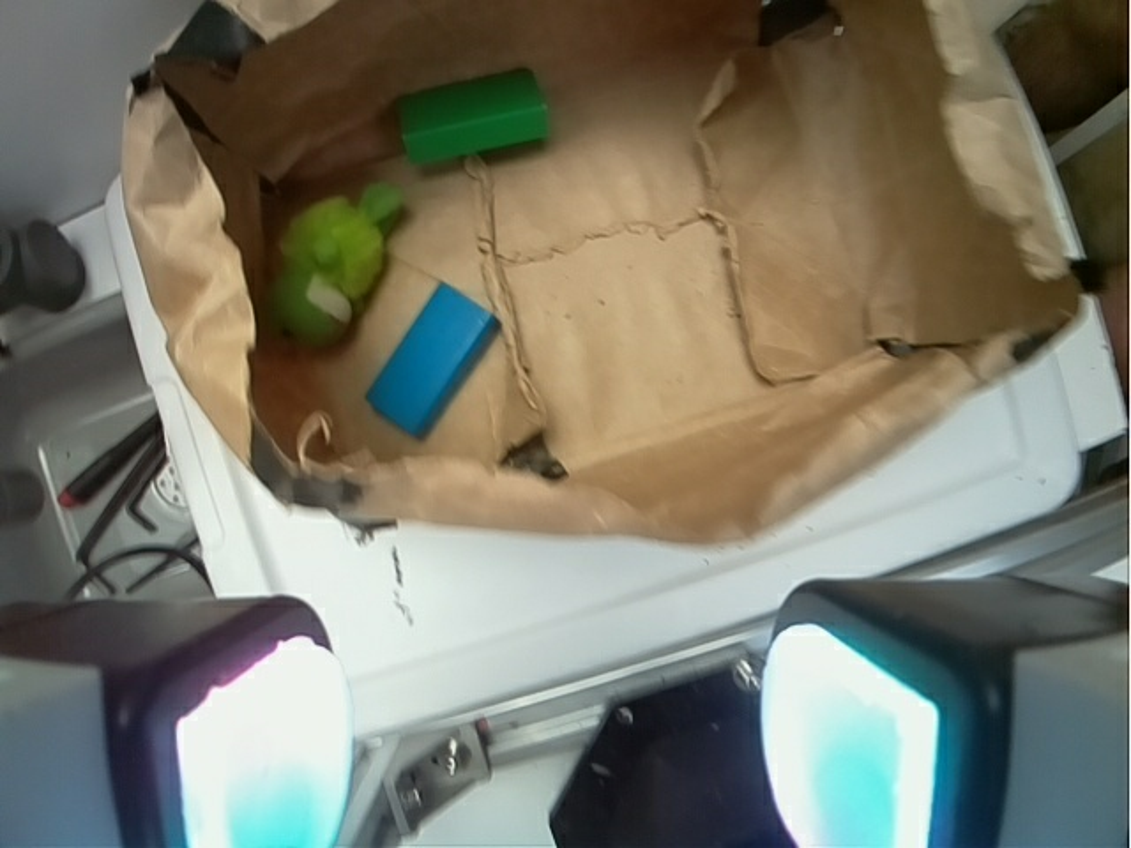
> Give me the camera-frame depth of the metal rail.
278mm
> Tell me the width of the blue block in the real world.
34mm
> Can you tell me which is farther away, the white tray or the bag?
the white tray
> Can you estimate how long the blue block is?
65mm
